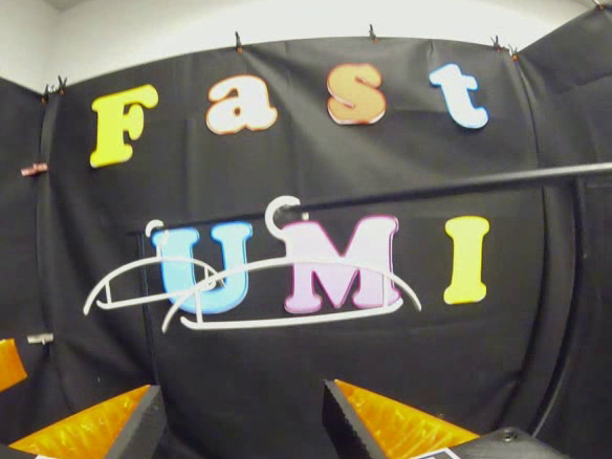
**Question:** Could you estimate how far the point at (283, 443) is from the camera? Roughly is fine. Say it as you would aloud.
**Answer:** Ninety-four centimetres.

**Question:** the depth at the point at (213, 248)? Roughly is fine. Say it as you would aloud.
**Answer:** Ninety-seven centimetres.

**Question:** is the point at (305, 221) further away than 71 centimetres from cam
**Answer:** Yes.

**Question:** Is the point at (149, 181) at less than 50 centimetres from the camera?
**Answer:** No.

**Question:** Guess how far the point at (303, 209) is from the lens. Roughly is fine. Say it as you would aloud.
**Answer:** Forty-four centimetres.

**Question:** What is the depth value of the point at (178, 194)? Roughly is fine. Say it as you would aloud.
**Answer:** Ninety-eight centimetres.

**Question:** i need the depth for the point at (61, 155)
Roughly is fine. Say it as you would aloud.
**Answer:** Ninety-six centimetres.

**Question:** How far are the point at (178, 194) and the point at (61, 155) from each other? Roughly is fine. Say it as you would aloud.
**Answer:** Fifty-three centimetres.

